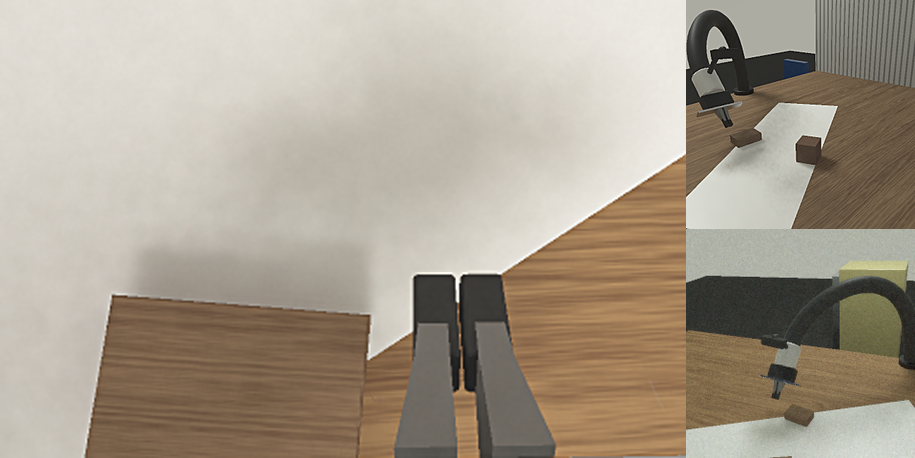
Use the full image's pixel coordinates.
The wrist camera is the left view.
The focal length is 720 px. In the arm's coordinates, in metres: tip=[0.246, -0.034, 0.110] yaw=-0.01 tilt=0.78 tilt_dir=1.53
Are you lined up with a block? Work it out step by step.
Block: at (227, 383)
Spot straight below the gripper: (435, 299)
Error right in the picture ≈ -0.063 m
Error up in the picture ≈ -0.025 m
Picture right, in the arm's axes = (cos(yaw), sin(yaw)) = (cos(-0.01), sin(-0.01)) = (1.000, -0.010)
Picture up, in the arm's axes = (-sin(yaw), cos(yaw)) = (0.010, 1.000)
Move = error right * picture right + error up * picture up = -0.063 * (1.000, -0.010) + (-0.025) * (0.010, 1.000) = (-0.063, -0.024) m
Target = tip + move = (0.246, -0.034) + (-0.063, -0.024) = (0.183, -0.058) m
Distance to move = sqrt((-0.063)^2 + (-0.024)^2) = 0.067 m
Lined up (within 0.02 m)? 0.067 >= 0.02, so no
